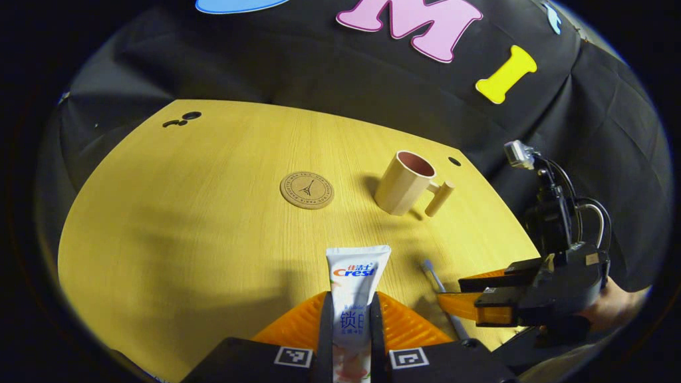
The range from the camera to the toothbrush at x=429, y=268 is 29.7 centimetres.
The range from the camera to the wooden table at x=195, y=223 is 24.1 centimetres.
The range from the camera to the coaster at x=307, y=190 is 35.8 centimetres.
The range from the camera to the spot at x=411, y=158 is 37.6 centimetres.
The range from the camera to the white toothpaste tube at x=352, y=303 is 11.6 centimetres.
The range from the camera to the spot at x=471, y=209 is 47.7 centimetres.
